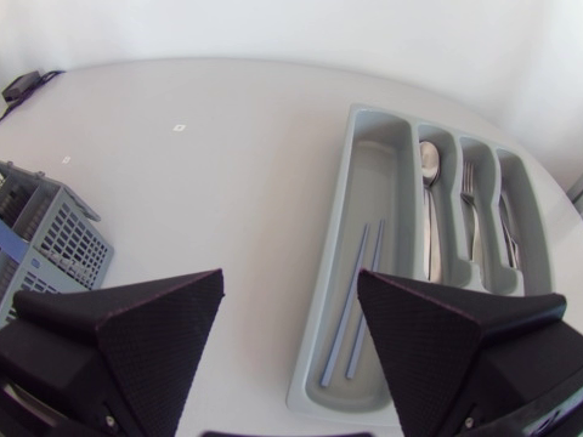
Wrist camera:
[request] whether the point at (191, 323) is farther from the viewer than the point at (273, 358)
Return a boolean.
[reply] false
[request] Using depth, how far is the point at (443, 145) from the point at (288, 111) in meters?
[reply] 0.248 m
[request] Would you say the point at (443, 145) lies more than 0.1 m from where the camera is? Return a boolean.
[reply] true
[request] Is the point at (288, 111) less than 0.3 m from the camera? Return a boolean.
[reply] false
